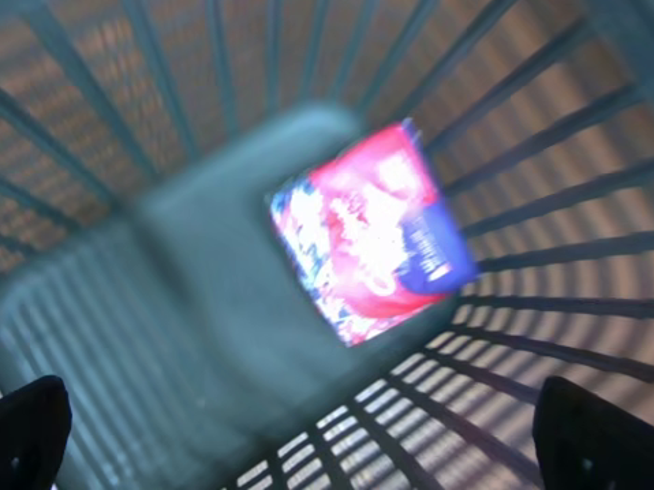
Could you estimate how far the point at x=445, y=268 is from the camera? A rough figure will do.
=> 13 inches
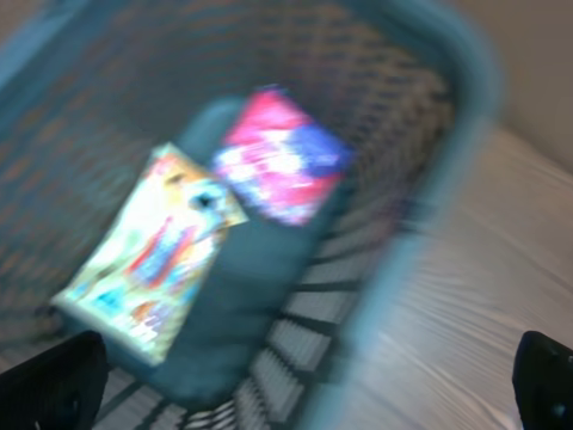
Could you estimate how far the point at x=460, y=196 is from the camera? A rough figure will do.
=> 22 inches
